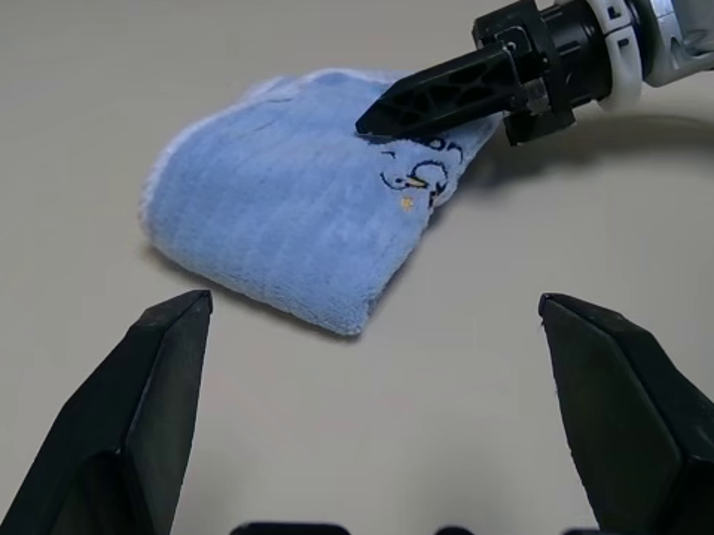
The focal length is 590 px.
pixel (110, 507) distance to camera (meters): 0.07
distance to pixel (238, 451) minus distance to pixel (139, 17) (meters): -0.37
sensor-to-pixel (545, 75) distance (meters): 0.27
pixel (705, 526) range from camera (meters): 0.08
